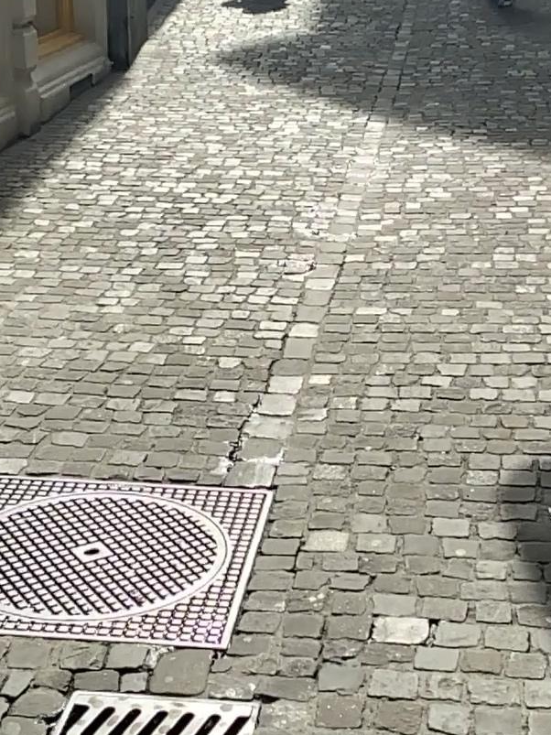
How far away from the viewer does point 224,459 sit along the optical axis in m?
4.11

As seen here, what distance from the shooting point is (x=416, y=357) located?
15.7 feet

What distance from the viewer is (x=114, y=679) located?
3.03m

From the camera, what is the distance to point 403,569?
3.47 m

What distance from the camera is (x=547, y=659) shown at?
121 inches

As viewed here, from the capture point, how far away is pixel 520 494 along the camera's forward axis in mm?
3823
